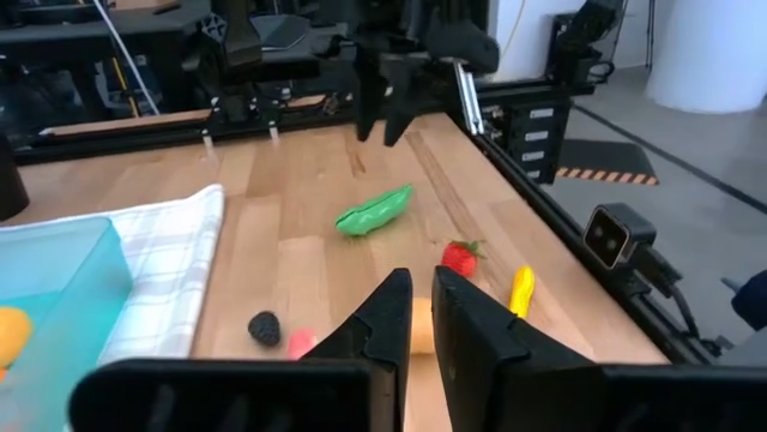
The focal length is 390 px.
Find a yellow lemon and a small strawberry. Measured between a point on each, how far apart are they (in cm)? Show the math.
Yellow lemon: pixel (14, 318), depth ≈ 28.4 cm
Small strawberry: pixel (461, 251), depth ≈ 33.9 cm
Difference in the image plane ≈ 34.3 cm
Depth difference = 33.9 − 28.4 = 5.5 cm
Distance = √(difference in the image plane² + depth difference²) = √(34.3² + 5.5²) = 34.7 cm
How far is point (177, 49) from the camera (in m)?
0.843
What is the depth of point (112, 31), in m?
0.789
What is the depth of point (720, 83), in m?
2.798
